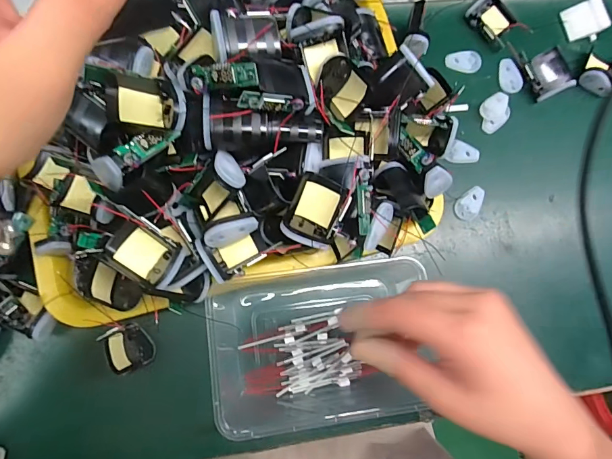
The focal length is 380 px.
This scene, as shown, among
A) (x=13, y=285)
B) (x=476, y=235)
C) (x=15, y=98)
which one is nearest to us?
(x=15, y=98)

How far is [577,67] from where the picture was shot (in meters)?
0.38

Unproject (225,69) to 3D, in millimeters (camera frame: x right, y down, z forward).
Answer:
(-48, -95, 223)

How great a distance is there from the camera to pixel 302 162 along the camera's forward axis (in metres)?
0.26

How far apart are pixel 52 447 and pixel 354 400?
24.2 cm

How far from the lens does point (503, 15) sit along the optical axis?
0.38 metres

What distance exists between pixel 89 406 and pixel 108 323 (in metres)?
0.08

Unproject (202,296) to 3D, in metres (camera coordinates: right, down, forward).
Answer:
(-0.073, 0.048, 0.269)

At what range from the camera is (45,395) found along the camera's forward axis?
30.4 centimetres

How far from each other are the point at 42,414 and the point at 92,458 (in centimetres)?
5.3

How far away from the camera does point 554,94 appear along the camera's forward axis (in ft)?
1.22

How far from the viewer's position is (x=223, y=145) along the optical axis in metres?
0.26

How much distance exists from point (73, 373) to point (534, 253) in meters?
0.42

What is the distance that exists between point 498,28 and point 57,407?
53.3 centimetres

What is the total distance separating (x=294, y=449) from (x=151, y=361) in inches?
6.88

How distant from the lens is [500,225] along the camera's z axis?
36.1 cm

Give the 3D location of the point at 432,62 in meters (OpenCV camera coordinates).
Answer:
(0.127, -0.167, 0.378)

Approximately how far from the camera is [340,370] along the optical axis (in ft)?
1.02

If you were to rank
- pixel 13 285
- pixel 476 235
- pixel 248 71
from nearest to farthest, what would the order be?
pixel 248 71, pixel 13 285, pixel 476 235

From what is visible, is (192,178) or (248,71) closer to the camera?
(248,71)

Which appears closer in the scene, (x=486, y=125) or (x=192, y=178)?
(x=192, y=178)

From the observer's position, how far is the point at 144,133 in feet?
0.77

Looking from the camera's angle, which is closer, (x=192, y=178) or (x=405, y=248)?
(x=192, y=178)
